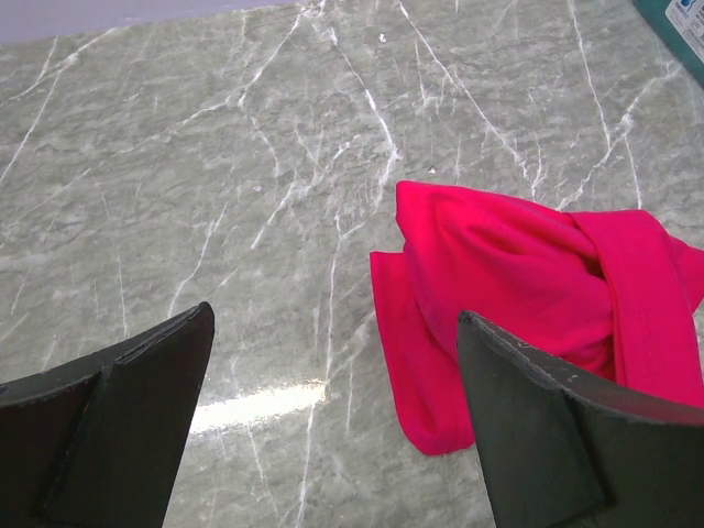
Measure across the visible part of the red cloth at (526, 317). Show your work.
Actual size ~ 23.5 cm
Edge pixels: (377, 317), (691, 317)
Apparent size = 691 - 377 = 314 px
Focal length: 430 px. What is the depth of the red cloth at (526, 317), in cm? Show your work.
Depth = focal length * actual size / apparent size = 430 * 23.5 / 314 = 32.2 cm
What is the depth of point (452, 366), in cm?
32.2
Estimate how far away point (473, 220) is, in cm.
28.5
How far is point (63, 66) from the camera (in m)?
0.497
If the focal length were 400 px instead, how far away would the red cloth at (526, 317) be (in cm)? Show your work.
Depth = focal length * actual size / apparent size = 400 * 23.5 / 314 = 29.9 cm
